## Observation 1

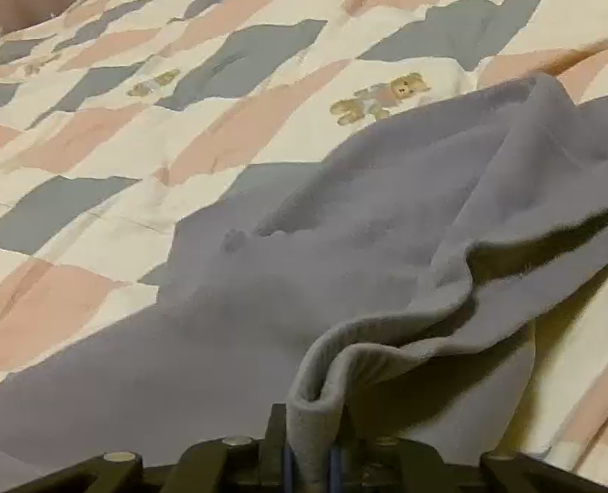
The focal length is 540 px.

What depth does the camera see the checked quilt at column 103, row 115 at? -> 63.2 centimetres, roughly.
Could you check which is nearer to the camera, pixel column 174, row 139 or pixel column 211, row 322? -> It's pixel column 211, row 322.
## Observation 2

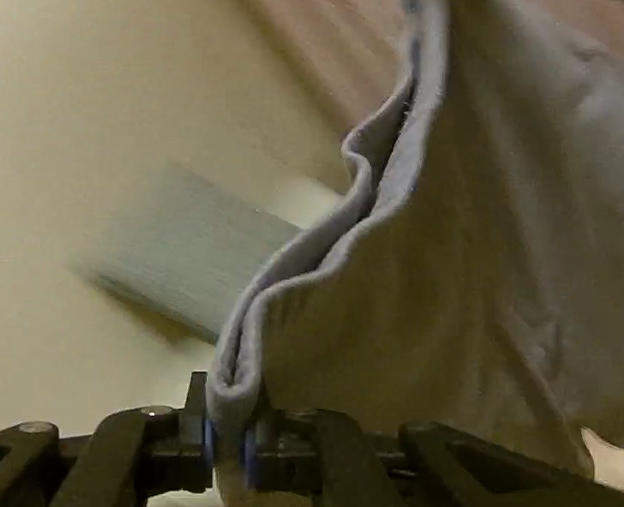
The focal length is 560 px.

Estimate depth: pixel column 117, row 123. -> Looks like 131.5 centimetres.
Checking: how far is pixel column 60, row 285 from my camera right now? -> 107.3 centimetres from the camera.
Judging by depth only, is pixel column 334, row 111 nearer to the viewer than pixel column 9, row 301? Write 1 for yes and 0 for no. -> 0
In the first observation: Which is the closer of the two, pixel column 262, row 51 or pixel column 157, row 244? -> Pixel column 157, row 244 is nearer.
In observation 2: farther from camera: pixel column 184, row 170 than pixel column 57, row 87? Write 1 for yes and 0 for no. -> 1
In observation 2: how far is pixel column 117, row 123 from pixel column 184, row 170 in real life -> About 21.3 centimetres apart.
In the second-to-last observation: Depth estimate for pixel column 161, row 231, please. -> It's 45.4 centimetres away.
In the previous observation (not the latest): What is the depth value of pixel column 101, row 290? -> 42.9 centimetres or so.
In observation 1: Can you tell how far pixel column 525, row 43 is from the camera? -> Roughly 43.2 centimetres from the viewpoint.
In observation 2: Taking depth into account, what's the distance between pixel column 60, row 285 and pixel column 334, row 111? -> About 127.7 centimetres apart.
